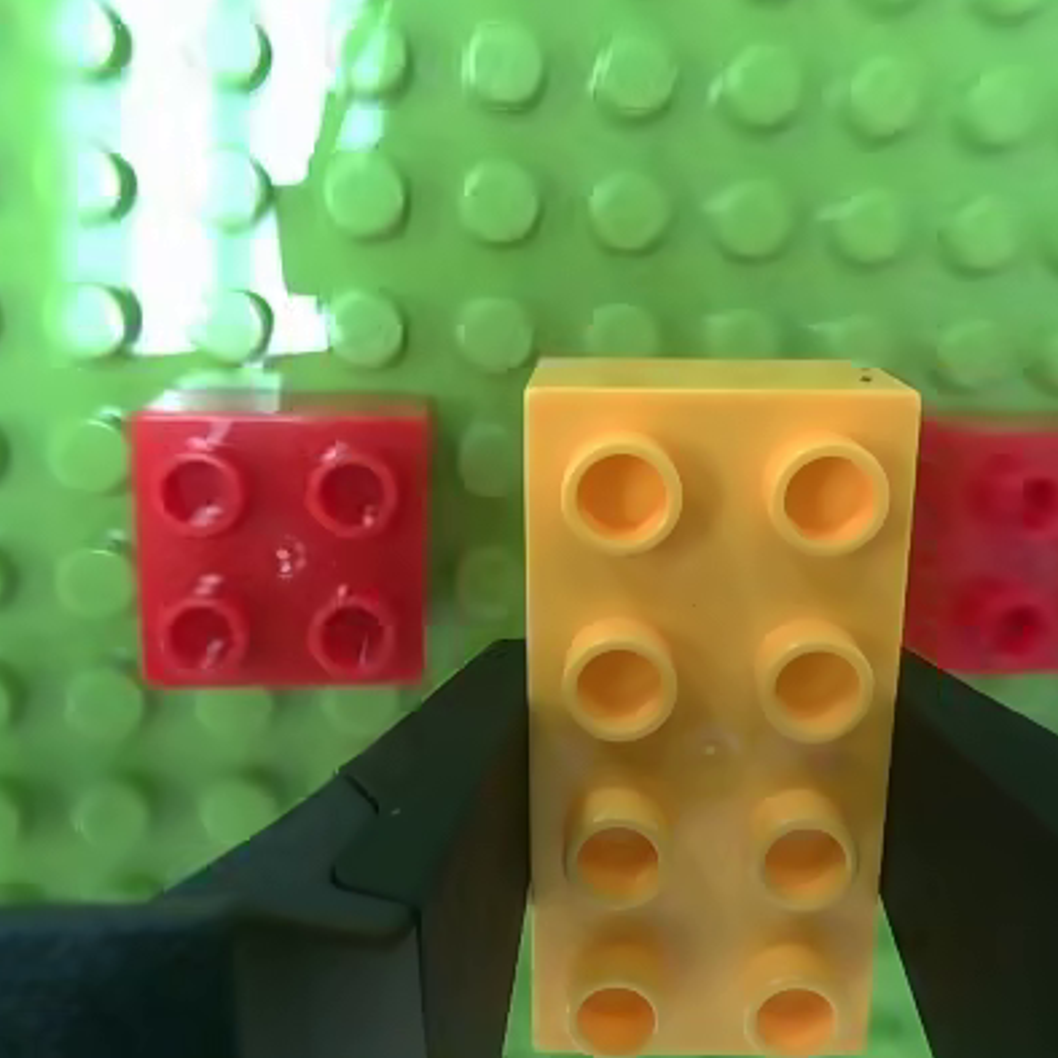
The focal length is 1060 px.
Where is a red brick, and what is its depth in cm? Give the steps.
Position in the image: (280, 546)
Edge pixels: (135, 542), (425, 542)
Size in pixels = 425 - 135 = 290 px
Actual size ≈ 3.2 cm
Depth = focal length × actual size / size in pixels = 1060 × 3.2 / 290 = 11.7 cm
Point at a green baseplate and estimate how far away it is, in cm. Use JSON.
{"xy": [809, 122], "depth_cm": 13.8}
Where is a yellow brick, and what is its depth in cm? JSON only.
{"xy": [718, 686], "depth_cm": 9.4}
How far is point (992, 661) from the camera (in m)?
0.141
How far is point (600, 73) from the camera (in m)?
0.132
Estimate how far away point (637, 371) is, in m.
0.098
